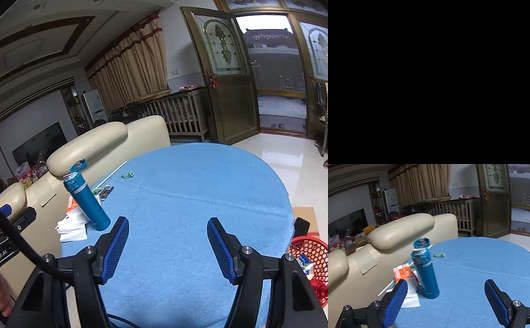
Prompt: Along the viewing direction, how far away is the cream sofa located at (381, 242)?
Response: 622 millimetres

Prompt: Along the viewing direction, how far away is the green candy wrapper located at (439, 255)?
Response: 714 millimetres

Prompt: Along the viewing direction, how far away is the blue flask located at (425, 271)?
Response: 369 millimetres

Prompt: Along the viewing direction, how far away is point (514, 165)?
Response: 1563 millimetres

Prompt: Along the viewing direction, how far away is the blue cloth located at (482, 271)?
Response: 504 millimetres

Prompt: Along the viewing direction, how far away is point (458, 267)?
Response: 573 millimetres

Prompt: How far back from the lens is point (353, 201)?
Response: 3295 millimetres

